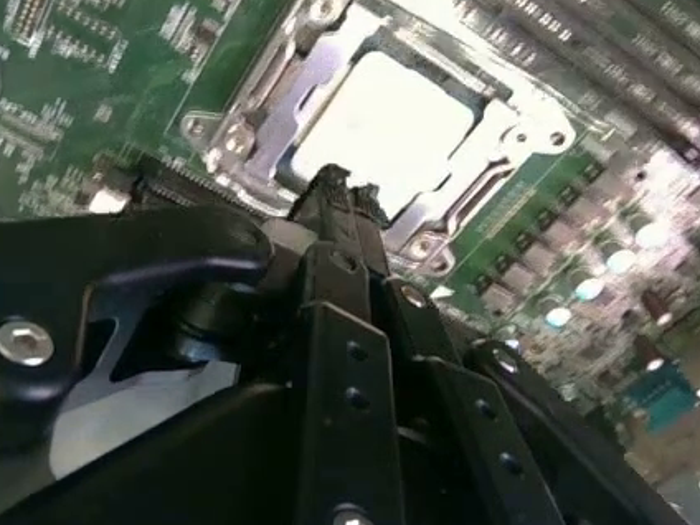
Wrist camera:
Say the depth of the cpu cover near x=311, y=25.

Approx. 17.4 centimetres

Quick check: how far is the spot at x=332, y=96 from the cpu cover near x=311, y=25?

Approx. 2.0 centimetres

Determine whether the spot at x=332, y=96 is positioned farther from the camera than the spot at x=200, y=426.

Yes

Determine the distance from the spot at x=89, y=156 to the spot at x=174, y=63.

Approx. 4.2 centimetres

